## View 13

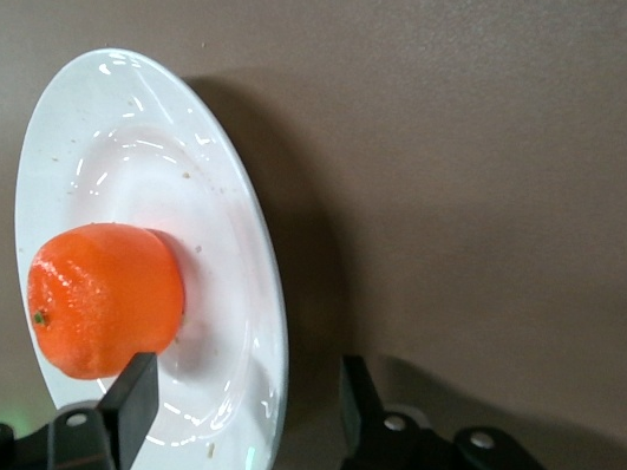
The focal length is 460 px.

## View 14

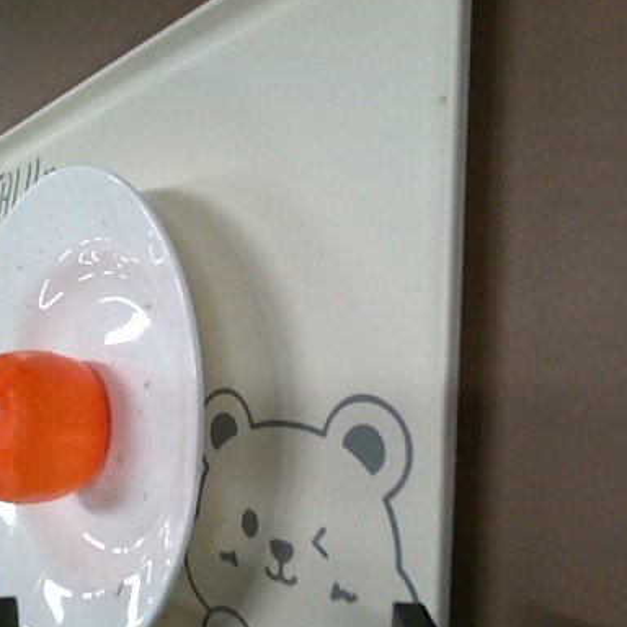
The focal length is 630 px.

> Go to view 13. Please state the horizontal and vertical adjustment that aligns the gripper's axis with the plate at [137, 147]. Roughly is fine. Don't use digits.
Left: six centimetres / up: eight centimetres.
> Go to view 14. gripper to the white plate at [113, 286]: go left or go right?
Left.
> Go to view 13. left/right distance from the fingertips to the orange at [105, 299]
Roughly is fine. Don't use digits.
Left: six centimetres.
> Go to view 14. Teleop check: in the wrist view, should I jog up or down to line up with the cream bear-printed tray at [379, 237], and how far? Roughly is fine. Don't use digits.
Up: ten centimetres.
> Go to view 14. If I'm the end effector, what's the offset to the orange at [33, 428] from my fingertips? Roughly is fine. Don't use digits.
Left: eight centimetres / up: three centimetres / forward: twelve centimetres.
